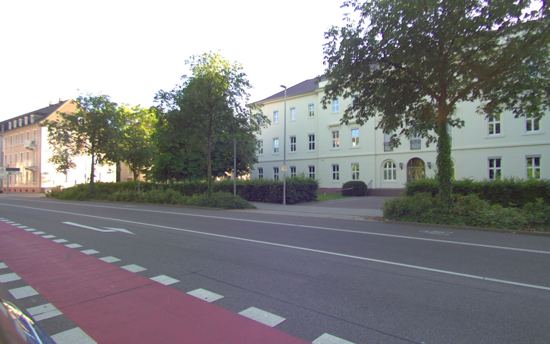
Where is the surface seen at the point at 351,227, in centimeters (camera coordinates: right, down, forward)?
(271, 188, 1082)

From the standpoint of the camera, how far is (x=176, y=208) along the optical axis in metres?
20.6

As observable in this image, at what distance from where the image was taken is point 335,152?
123 ft

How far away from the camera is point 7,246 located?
23.4 ft

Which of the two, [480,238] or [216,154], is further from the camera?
[216,154]

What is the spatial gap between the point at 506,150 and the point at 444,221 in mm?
21156

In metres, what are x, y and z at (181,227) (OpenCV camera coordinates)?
(-3.11, 1.80, 10.26)

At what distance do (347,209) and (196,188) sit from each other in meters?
15.2

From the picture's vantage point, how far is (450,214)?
11.3m

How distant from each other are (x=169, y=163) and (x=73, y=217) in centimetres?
2178

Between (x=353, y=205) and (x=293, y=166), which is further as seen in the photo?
(x=293, y=166)

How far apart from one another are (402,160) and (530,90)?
22.0 metres

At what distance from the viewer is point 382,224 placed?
11515mm

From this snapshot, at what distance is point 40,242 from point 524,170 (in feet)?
106

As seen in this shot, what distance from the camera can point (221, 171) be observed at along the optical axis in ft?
132

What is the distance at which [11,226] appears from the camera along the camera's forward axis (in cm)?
1085

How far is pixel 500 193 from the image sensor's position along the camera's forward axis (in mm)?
14840

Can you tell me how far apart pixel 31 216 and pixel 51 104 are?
60.6m

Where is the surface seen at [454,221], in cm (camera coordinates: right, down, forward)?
(637, 169, 1091)

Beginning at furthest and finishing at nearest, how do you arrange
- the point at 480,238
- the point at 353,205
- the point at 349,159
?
the point at 349,159 → the point at 353,205 → the point at 480,238

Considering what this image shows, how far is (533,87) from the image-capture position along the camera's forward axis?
9.27m

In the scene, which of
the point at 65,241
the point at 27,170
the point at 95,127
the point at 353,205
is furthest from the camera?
the point at 27,170

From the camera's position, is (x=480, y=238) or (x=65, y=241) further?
(x=480, y=238)
